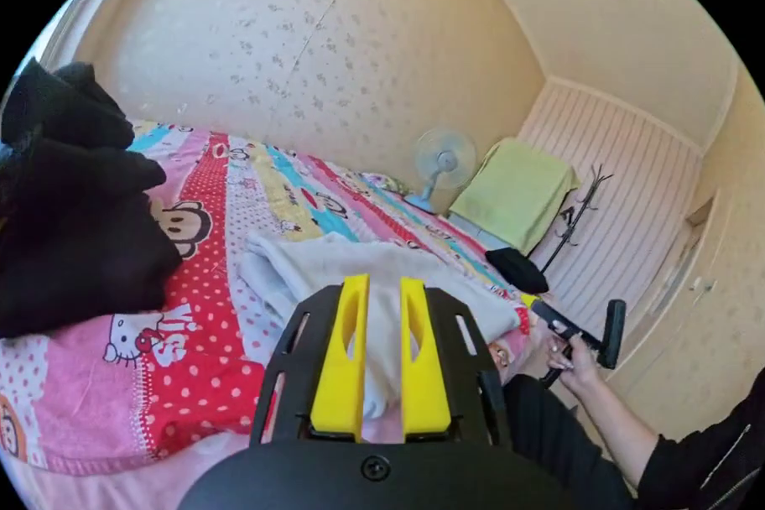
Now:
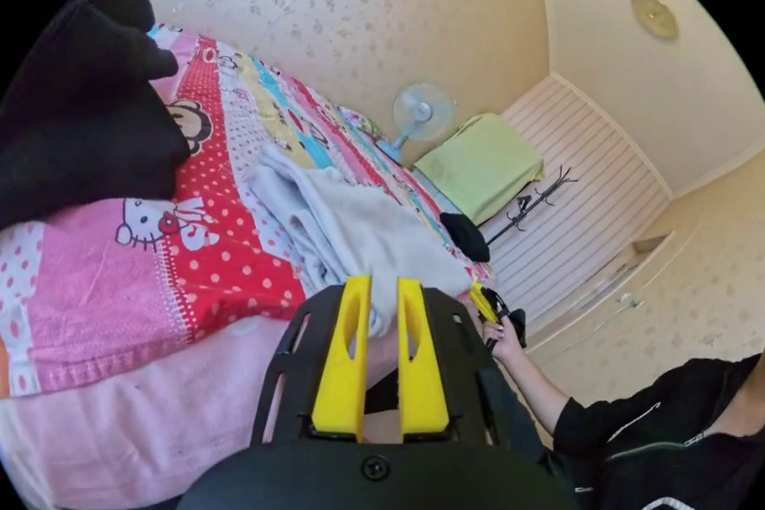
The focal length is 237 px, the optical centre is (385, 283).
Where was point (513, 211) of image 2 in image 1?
[561, 228]
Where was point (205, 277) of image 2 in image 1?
[175, 393]
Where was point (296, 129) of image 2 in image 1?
[309, 207]
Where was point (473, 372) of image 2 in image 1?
on the gripper
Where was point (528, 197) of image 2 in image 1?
[571, 209]
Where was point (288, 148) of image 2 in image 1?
[296, 228]
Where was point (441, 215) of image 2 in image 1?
[487, 255]
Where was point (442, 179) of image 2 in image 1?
[481, 217]
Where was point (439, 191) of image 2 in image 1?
[482, 230]
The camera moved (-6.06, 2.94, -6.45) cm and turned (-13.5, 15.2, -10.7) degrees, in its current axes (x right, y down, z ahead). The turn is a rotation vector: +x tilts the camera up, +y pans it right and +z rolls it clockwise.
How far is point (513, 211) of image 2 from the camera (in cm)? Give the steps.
Same point in image 1: (561, 228)
Lens distortion: too large to triangulate
Estimated depth ≈ 224.4 cm
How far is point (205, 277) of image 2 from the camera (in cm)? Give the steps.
Same point in image 1: (175, 393)
Lens distortion: too large to triangulate
Estimated depth ≈ 15.5 cm
